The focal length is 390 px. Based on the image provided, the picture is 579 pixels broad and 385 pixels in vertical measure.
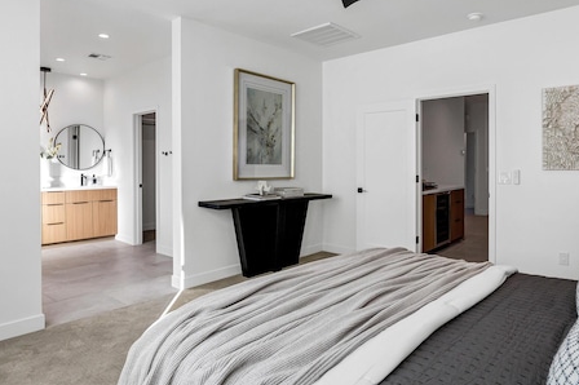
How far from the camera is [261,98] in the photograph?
472cm

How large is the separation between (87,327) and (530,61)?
4560 millimetres

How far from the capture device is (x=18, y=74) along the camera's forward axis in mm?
3019

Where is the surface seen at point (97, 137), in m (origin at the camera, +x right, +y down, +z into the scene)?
(-3.25, -0.95, 6.92)

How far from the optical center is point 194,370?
129 cm

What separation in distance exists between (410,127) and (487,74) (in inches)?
40.7

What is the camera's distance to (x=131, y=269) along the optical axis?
4.89 meters

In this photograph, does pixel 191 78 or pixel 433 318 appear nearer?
pixel 433 318

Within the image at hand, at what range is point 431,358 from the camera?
1.27 metres

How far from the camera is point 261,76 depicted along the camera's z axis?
4680 millimetres

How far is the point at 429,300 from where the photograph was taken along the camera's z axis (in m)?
1.72

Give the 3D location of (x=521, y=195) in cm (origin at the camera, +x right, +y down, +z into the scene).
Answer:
(232, 3, 376)

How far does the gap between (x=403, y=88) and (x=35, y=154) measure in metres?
3.77

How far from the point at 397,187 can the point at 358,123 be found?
1.00 metres

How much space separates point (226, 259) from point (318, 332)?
314 centimetres

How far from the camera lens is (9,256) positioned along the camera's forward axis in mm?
3061

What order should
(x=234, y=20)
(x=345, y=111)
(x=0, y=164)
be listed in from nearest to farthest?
(x=0, y=164) → (x=234, y=20) → (x=345, y=111)

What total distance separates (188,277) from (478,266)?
9.26 ft

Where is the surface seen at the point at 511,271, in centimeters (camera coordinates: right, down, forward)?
(129, 46, 222)

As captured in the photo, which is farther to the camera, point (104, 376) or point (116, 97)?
point (116, 97)

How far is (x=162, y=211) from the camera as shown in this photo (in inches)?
228

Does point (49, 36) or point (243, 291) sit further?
point (49, 36)

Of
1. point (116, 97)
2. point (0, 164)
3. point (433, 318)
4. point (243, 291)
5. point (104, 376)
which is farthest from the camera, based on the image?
point (116, 97)
